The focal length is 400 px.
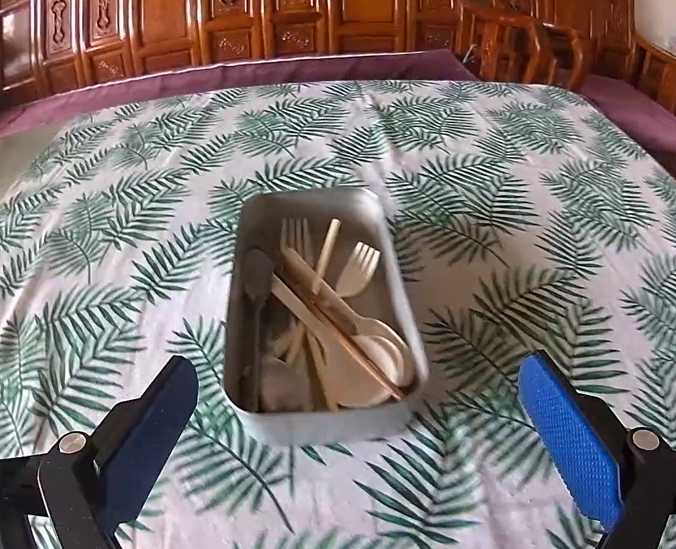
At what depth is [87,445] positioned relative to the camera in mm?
69

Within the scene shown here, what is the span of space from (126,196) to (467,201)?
419 mm

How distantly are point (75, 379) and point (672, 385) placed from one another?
51.4 centimetres

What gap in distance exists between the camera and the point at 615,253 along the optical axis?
0.371 meters

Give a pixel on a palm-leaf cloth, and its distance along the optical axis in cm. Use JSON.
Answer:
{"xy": [489, 204], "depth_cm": 43.0}

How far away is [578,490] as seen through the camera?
7.2 cm

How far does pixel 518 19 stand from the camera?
0.768 m

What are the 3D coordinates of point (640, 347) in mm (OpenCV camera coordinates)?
(273, 73, 285)

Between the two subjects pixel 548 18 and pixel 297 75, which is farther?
pixel 548 18

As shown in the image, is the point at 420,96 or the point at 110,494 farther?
the point at 420,96

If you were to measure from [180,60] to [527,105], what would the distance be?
3.759 feet

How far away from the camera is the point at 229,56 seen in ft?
3.934

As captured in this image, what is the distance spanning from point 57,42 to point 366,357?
5.439 feet

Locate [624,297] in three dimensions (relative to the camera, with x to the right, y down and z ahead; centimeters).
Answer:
(28.5, 2.8, 32.7)

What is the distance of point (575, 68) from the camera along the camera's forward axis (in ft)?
2.489

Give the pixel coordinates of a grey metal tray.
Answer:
(255, 414)

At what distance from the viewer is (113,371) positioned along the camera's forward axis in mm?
285

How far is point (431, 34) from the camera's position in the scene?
1187 millimetres
